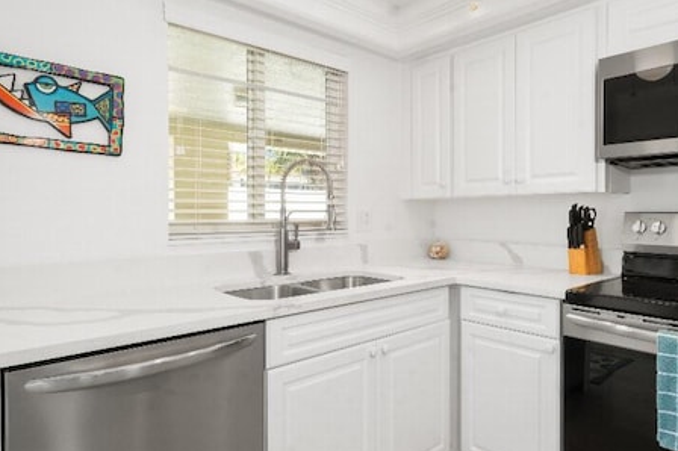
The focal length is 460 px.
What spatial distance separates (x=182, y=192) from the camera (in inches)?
82.3

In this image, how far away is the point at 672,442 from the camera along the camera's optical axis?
4.37ft

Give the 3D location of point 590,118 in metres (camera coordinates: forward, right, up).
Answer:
(1.92, 1.11, 0.47)

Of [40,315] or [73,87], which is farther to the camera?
[73,87]

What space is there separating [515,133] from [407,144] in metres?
0.76

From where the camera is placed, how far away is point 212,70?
7.07 feet

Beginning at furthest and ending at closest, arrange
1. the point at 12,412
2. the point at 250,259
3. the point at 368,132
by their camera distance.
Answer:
the point at 368,132
the point at 250,259
the point at 12,412

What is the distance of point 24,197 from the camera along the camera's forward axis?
1701 millimetres

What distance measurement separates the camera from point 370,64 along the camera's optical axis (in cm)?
271

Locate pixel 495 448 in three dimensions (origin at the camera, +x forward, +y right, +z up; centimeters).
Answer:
(197, 68, -96)

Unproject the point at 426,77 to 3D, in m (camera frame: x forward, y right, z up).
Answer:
(2.72, 0.53, 0.89)

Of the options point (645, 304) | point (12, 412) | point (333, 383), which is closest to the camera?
point (12, 412)

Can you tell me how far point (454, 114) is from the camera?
2.54 m

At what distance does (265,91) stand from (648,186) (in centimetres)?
187

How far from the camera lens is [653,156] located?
1732mm

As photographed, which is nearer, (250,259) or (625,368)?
(625,368)

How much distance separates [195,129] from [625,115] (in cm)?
184

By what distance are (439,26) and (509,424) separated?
6.50 ft

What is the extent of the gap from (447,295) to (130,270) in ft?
4.40

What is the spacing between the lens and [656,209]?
1.96 meters

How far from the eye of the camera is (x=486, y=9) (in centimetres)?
217

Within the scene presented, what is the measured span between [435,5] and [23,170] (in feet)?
6.61

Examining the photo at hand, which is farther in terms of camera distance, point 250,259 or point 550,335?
point 250,259
